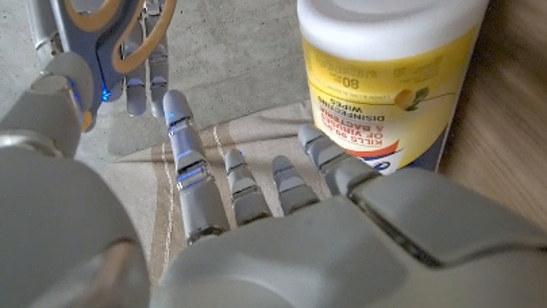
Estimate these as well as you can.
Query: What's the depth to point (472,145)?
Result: ~269 mm
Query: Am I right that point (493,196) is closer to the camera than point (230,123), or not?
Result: Yep
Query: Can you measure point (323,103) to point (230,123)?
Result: ~837 mm
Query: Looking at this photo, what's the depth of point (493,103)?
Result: ~229 mm
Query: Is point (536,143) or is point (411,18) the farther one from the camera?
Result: Point (536,143)
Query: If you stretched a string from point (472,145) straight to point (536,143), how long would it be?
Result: ~68 mm
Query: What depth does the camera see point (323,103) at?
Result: ~244 mm
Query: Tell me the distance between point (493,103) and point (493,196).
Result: ~68 mm
